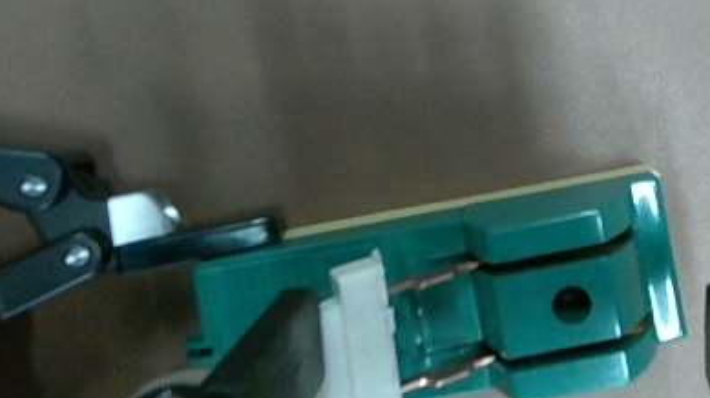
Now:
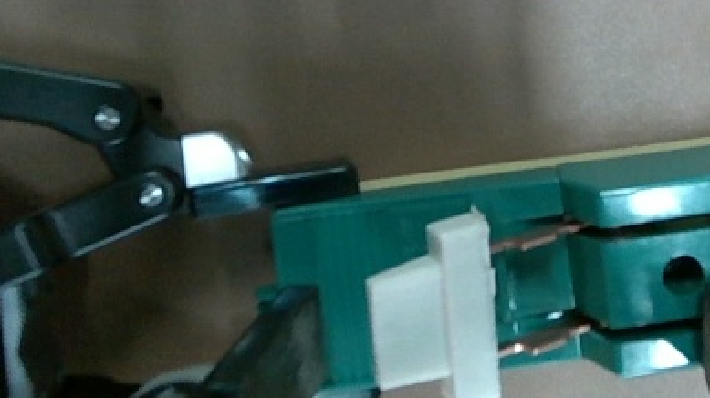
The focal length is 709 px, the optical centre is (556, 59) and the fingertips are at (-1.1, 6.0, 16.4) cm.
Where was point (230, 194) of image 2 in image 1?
[155, 250]
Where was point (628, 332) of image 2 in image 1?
[523, 361]
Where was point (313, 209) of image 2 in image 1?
[233, 259]
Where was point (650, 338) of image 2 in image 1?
[545, 366]
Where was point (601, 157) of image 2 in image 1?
[504, 196]
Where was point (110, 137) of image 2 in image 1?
[37, 204]
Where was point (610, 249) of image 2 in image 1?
[502, 283]
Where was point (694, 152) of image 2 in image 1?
[589, 186]
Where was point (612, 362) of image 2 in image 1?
[511, 391]
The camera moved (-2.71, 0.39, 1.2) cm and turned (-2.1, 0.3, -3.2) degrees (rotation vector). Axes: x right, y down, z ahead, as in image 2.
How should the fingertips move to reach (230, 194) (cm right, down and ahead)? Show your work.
Same point in image 1: (155, 250)
Lens distortion: small
With the camera's turn undone = (155, 250) rotated by (2.1, -0.3, 3.2) degrees = (144, 200)
Shift in x = 144 - 230 = -86 px
Pixels from centre = 144 - 556 = -412 px
Depth = (focal length * move right - pixels from centre * move ahead) / shift = (709 * (-2.71) - (-412) * 1.2) / (-86) = (-1921.39 - (-494.4)) / (-86) = -1426.99 / (-86) = 16.6 cm
Right of the camera = (x - centre x) * depth / focal length = (230 - 556) * 16.6 / 709 = -7.6 cm
Down from the camera = (y - centre y) * depth / focal length = (194 - 59) * 16.6 / 709 = 3.2 cm
From the fingertips = (right, down, depth) - fingertips = (-7.6, 3.2, 16.6) - (-1.1, 6.0, 16.4) = (-6.5, -2.8, 0.2) cm
Between the fingers? no
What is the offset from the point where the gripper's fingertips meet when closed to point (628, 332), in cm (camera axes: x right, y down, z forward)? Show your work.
Same point in image 1: (523, 361)
Lens distortion: small
With the camera's turn undone = (523, 361) rotated by (2.1, -0.3, 3.2) degrees = (504, 328)
Shift in x = 504 - 628 = -124 px
Pixels from centre = 504 - 556 = -52 px
Depth = (focal length * move right - pixels from centre * move ahead) / shift = (709 * (-2.71) - (-52) * 1.2) / (-124) = (-1921.39 - (-62.4)) / (-124) = -1858.99 / (-124) = 15.0 cm
Right of the camera = (x - centre x) * depth / focal length = (628 - 556) * 15.0 / 709 = 1.5 cm
Down from the camera = (y - centre y) * depth / focal length = (332 - 59) * 15.0 / 709 = 5.8 cm
From the fingertips = (right, down, depth) - fingertips = (1.5, 5.8, 15.0) - (-1.1, 6.0, 16.4) = (2.6, -0.2, -1.4) cm
Between the fingers? maybe
